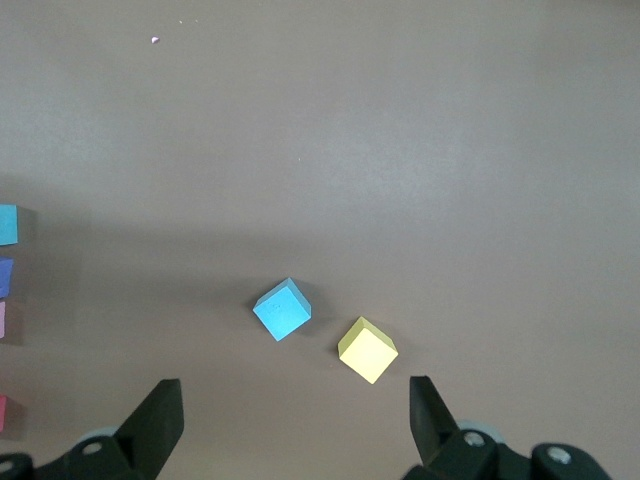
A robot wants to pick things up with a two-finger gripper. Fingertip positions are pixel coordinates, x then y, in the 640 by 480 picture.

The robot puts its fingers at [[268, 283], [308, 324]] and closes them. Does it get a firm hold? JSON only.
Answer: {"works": true}

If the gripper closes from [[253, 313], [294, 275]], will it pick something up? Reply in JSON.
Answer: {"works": true}

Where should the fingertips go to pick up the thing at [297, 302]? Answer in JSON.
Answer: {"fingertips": [[273, 281], [292, 333]]}

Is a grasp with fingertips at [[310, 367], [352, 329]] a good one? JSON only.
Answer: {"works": false, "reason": "finger_hits_object"}

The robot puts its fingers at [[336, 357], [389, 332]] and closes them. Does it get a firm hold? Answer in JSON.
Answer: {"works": true}

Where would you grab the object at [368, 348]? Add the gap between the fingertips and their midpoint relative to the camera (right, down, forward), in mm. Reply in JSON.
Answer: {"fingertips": [[345, 366], [384, 325]], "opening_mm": 88, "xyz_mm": [64, 158, 585]}

